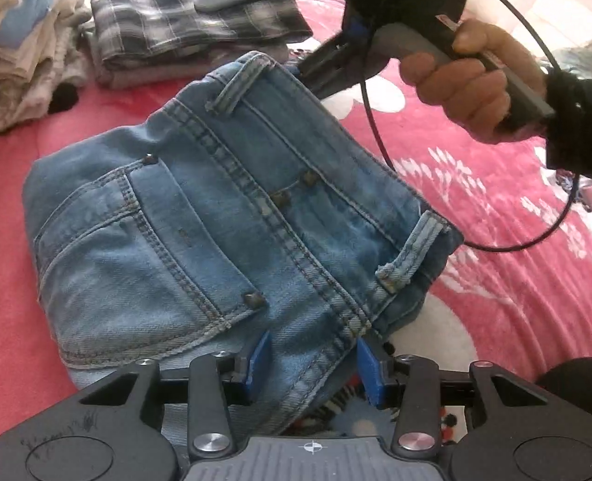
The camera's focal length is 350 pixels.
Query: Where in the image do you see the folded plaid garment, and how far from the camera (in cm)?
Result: (x=174, y=16), 32.4 centimeters
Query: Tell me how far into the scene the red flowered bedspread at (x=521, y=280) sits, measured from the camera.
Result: 27.8 centimeters
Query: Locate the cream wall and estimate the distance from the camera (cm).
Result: I can't tell, because I don't see any cream wall.
